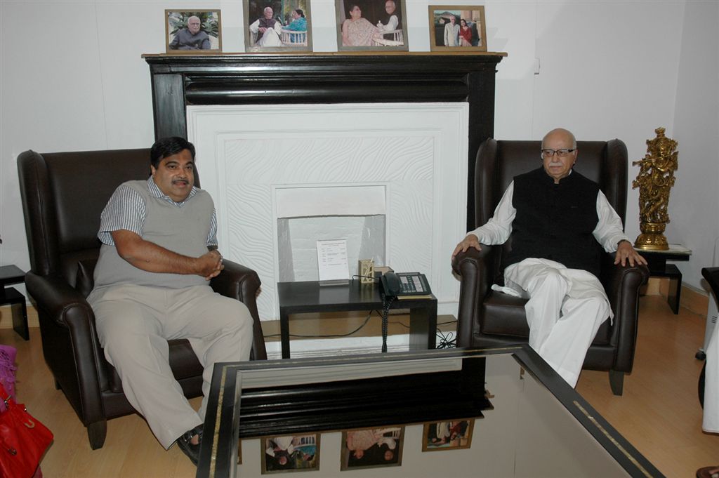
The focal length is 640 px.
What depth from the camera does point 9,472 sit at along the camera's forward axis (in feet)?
6.02

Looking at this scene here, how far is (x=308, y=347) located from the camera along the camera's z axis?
360 cm

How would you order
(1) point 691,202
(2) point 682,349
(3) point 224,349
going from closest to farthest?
1. (3) point 224,349
2. (2) point 682,349
3. (1) point 691,202

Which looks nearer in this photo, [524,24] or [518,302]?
[518,302]

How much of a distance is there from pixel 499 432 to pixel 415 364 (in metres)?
0.40

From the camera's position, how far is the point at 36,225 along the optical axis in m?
2.74

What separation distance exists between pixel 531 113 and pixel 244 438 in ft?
9.14

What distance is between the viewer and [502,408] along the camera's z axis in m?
2.04

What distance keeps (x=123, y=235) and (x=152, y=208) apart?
0.54 ft

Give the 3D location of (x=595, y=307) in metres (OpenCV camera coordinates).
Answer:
(1.00, 0.29, 2.70)

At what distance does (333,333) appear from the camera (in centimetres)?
371

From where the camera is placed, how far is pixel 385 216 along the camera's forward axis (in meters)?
3.75

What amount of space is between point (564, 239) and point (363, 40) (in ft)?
5.05

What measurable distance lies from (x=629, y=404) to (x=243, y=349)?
1703 mm

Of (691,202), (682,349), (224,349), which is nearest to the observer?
(224,349)

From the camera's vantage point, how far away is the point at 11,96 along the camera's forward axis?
3.42m

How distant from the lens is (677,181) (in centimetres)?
419

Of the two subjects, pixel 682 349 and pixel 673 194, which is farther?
pixel 673 194

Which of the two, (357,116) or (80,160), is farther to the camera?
(357,116)

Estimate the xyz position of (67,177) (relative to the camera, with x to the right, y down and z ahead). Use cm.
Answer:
(-131, -28, 286)

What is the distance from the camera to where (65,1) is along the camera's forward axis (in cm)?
338

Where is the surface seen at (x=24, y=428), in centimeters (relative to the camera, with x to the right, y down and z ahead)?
(-102, 58, 194)

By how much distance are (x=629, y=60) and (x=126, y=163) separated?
3.03 meters
